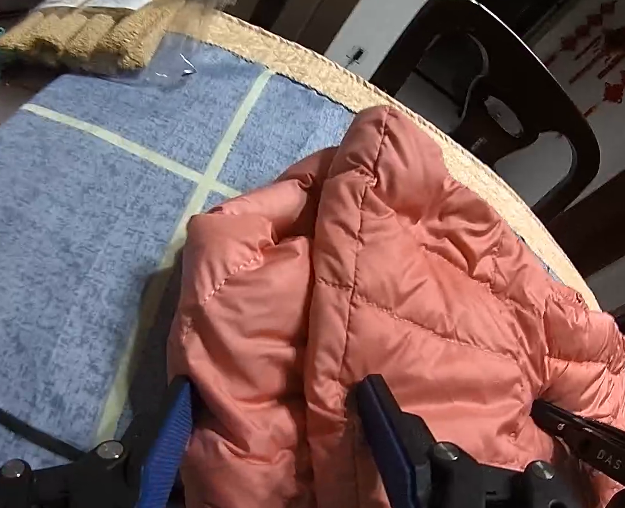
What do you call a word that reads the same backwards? A palindrome
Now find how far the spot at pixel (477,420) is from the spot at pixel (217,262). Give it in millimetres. about 123 mm
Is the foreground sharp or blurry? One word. Sharp
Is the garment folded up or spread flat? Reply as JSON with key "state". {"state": "folded up"}
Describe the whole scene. A bunched-up salmon-pink quilted jacket lies on a table with a blue cloth crossed by pale lines, with black and blue gripper parts at the bottom edge. A clear bag of tan, stick-shaped items sits at the upper left. A dark chair stands behind the table, and red decorations hang on the wall at the upper right.
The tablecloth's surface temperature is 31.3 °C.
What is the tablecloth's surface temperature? The tablecloth's surface temperature is 31.3 °C.
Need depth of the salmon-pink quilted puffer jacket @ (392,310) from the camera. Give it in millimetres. about 126 mm
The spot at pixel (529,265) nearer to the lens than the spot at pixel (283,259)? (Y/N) N
